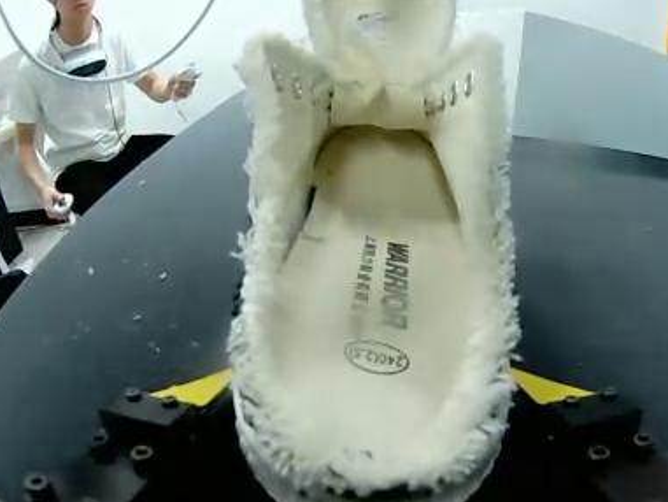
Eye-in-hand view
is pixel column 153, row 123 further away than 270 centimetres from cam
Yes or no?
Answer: no
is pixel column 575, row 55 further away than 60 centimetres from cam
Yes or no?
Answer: no
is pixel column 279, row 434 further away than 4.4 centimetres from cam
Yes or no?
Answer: yes
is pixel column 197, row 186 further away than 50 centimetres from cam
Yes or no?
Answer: no
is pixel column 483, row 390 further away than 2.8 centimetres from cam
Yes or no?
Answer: yes
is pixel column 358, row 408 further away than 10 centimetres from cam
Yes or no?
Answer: no
